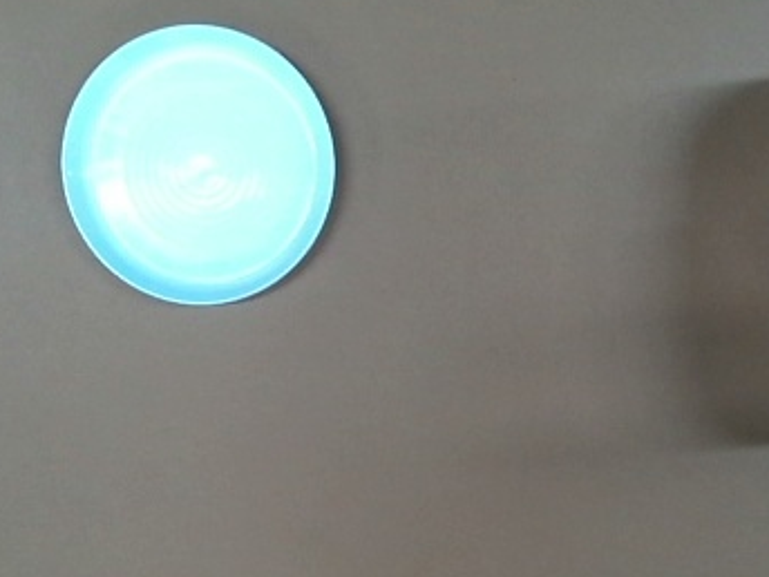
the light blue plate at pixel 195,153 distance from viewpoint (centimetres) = 59.5
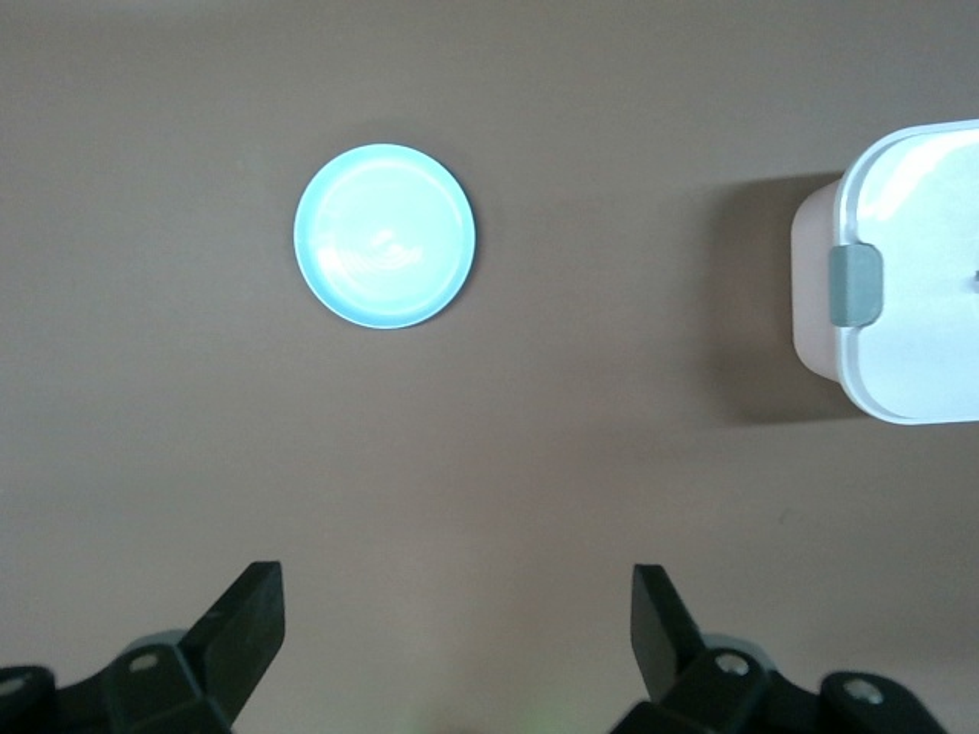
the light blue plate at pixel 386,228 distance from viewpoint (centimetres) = 61.6
